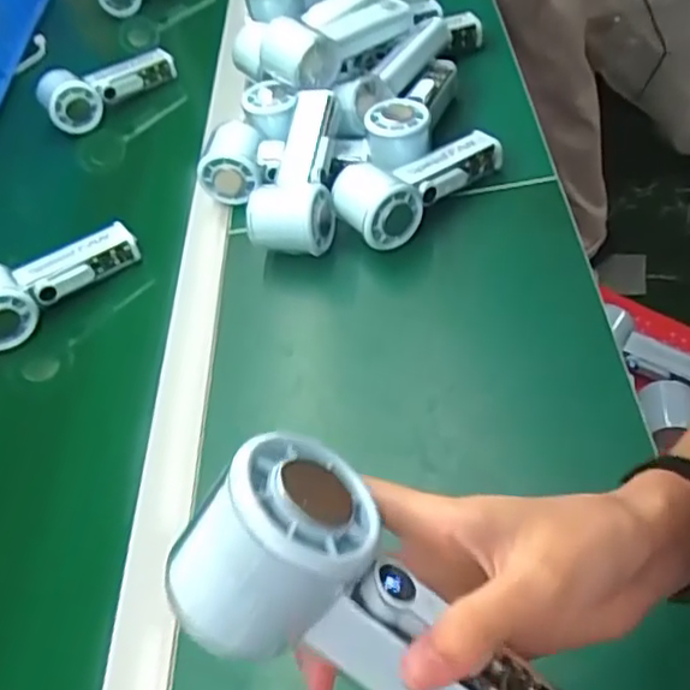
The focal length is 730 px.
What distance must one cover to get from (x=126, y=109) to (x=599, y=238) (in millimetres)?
1038

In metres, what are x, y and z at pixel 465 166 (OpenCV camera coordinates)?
(0.106, -0.156, 0.629)

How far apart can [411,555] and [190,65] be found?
111.5cm

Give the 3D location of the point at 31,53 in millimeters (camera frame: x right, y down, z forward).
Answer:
(-451, -420, 1060)

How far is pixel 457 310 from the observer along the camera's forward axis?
0.563 meters

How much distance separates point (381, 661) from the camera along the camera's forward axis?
0.827 feet

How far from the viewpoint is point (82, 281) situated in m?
0.664

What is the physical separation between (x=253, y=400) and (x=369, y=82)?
0.327 meters

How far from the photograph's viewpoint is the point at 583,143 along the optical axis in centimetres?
134.1

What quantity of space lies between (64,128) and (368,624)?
77.8 centimetres

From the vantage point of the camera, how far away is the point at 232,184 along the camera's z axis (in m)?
0.676

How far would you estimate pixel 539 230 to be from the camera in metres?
0.603

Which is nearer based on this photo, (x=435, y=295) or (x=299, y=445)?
(x=299, y=445)

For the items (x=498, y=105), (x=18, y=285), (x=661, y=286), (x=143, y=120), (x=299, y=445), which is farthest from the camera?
(x=661, y=286)

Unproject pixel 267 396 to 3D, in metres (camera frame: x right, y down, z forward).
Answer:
(-0.056, 0.037, 0.540)

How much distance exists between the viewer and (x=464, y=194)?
2.077ft

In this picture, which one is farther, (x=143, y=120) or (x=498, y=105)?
(x=143, y=120)

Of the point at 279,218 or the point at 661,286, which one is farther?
the point at 661,286

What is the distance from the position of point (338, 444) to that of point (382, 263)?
16.8cm

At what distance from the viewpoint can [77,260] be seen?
664mm

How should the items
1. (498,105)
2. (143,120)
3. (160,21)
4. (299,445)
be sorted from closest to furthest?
(299,445) → (498,105) → (143,120) → (160,21)

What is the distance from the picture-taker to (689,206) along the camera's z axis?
164.3 centimetres

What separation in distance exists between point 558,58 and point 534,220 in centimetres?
75.0
